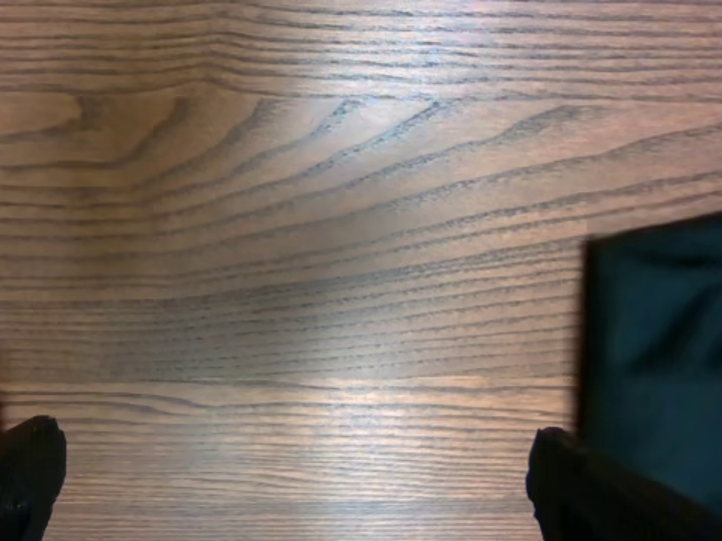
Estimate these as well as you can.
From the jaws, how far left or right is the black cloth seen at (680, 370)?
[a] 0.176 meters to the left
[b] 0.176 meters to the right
[b]
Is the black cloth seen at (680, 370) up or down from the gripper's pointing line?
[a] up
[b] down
[b]
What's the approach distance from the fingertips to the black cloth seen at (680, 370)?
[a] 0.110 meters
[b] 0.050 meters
[a]
